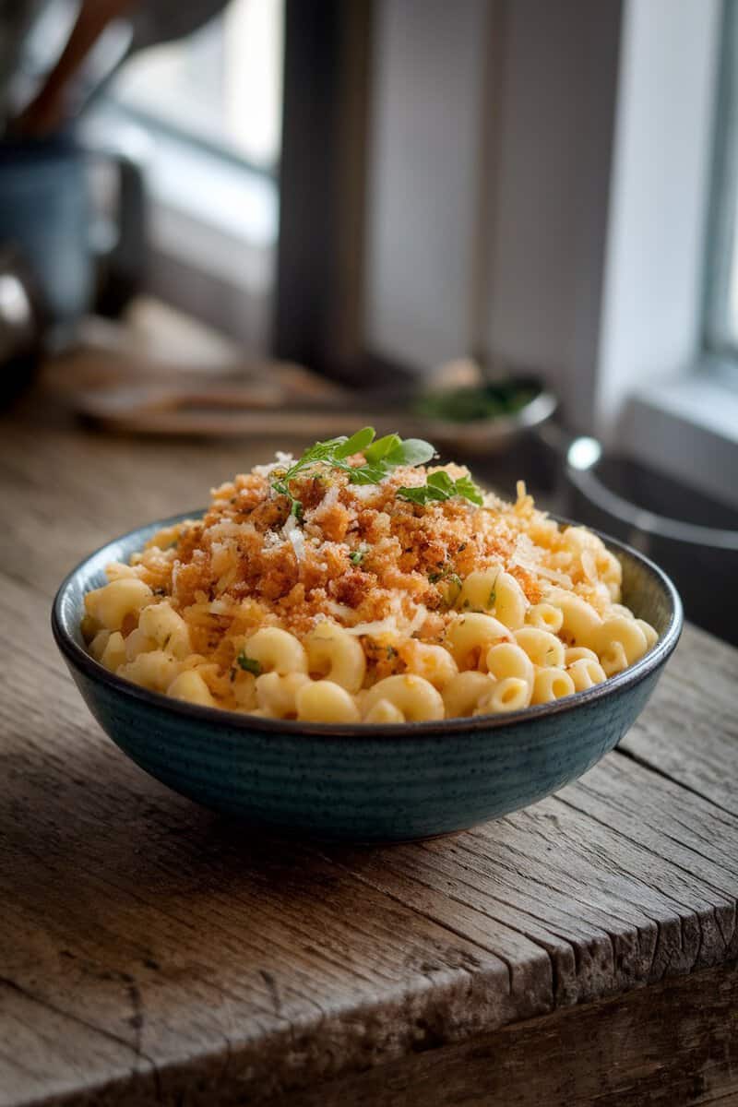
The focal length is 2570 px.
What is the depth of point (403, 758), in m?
0.776
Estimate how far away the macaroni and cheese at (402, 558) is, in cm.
81.1
